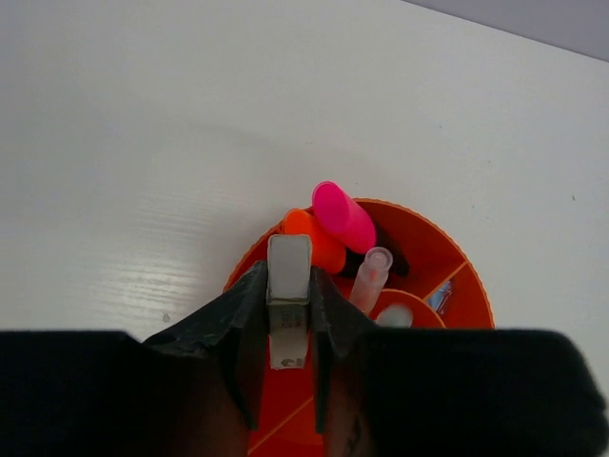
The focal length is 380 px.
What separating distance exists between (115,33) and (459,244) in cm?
30.4

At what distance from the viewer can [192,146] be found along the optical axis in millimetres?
265

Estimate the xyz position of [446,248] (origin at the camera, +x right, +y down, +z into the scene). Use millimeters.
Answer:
(77, 9, 201)

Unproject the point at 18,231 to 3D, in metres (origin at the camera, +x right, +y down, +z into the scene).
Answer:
(-0.181, 0.000, 0.234)

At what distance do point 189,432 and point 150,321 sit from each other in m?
0.202

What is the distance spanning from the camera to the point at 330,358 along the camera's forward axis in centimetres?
7.4

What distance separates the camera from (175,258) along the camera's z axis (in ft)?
0.832

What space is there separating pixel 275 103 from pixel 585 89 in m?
0.306

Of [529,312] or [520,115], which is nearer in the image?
[529,312]

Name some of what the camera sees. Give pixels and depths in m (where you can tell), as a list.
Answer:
- beige eraser [287, 303]: 0.126 m
- orange-capped highlighter [314, 241]
- pink-capped highlighter [343, 217]: 0.161 m
- orange organiser [447, 251]: 0.202 m

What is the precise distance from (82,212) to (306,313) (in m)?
0.191

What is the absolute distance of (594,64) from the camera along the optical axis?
1.192ft

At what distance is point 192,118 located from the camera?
0.267 m

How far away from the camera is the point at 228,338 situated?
79mm

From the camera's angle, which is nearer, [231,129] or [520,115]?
[231,129]

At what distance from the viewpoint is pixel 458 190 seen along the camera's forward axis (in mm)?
311

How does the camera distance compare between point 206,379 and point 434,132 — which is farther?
point 434,132

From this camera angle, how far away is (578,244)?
0.333 meters
